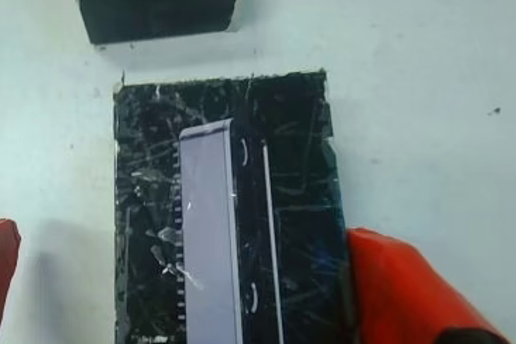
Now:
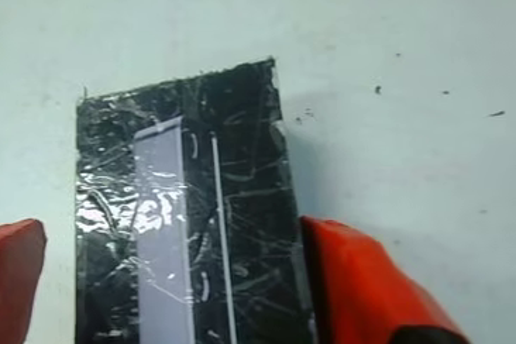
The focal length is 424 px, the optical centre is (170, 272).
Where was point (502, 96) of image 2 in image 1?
out of view
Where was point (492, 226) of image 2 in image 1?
out of view
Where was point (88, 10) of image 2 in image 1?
out of view
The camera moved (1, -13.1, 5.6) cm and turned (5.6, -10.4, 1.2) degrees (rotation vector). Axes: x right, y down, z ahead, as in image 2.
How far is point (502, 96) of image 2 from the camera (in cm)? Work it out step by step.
In image 1: out of view, so can't triangulate
Depth by eye ≈ 10.2 cm
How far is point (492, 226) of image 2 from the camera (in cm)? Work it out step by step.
In image 1: out of view, so can't triangulate
Depth by eye ≈ 9.5 cm
